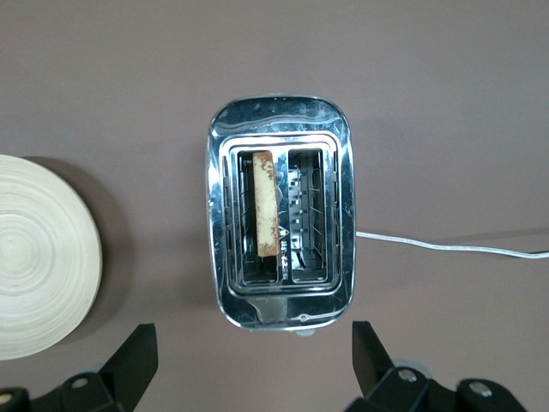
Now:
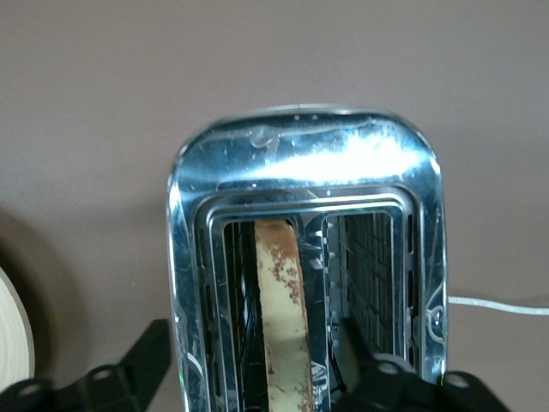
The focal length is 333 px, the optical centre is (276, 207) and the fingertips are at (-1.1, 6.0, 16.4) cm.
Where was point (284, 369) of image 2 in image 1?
[265, 211]
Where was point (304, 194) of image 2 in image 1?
[278, 138]
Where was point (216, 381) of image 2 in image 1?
[229, 241]
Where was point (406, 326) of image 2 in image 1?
[332, 212]
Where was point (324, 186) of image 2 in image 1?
[289, 134]
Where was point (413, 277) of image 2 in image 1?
[336, 185]
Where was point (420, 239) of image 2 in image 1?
[339, 163]
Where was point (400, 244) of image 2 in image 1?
[328, 166]
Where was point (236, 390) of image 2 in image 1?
[240, 248]
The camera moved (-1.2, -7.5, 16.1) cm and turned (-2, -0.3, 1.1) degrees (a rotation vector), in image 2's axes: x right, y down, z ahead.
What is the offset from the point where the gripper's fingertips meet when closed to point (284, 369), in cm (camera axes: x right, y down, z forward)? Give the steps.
Same point in image 1: (265, 211)
Lens distortion: small
With the camera's turn undone = (265, 211) rotated by (2, 0.3, -1.1) degrees = (267, 200)
Parallax in y = 200 − 369 = -169 px
Pixels from centre = 200 − 207 = -7 px
Depth = (focal length × move down − pixels from centre × move ahead) / parallax = (333 × (-7.5) − (-7) × 16.1) / (-169) = (-2497.5 − (-112.7)) / (-169) = -2384.8 / (-169) = 14.1 cm
Right of the camera = (x − centre x) × depth / focal length = (284 − 276) × 14.1 / 333 = 0.3 cm
Down from the camera = (y − centre y) × depth / focal length = (369 − 207) × 14.1 / 333 = 6.9 cm
Offset = (right, down, depth) − fingertips = (0.3, 6.9, 14.1) − (-1.1, 6.0, 16.4) = (1.4, 0.9, -2.3) cm
Between the fingers? yes
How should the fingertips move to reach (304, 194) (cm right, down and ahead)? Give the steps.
Same point in image 1: (278, 138)
Lens distortion: small
With the camera's turn undone = (278, 138) rotated by (2, 0.3, -1.1) degrees = (278, 126)
Parallax in y = 126 − 194 = -68 px
Pixels from centre = 126 − 207 = -81 px
Depth = (focal length × move down − pixels from centre × move ahead) / parallax = (333 × (-7.5) − (-81) × 16.1) / (-68) = (-2497.5 − (-1304.1)) / (-68) = -1193.4 / (-68) = 17.6 cm
Right of the camera = (x − centre x) × depth / focal length = (304 − 276) × 17.6 / 333 = 1.5 cm
Down from the camera = (y − centre y) × depth / focal length = (194 − 207) × 17.6 / 333 = -0.7 cm
Offset = (right, down, depth) − fingertips = (1.5, -0.7, 17.6) − (-1.1, 6.0, 16.4) = (2.6, -6.7, 1.2) cm
Between the fingers? no
